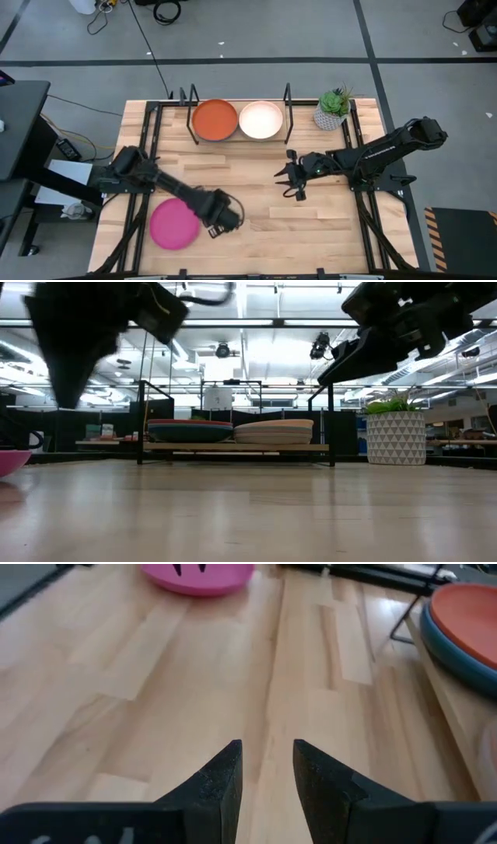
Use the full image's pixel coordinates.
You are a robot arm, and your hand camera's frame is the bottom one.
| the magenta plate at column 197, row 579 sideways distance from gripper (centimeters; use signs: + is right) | -9.5 |
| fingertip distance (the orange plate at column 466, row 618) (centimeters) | 35.0 |
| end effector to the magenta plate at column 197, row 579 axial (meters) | 0.370 |
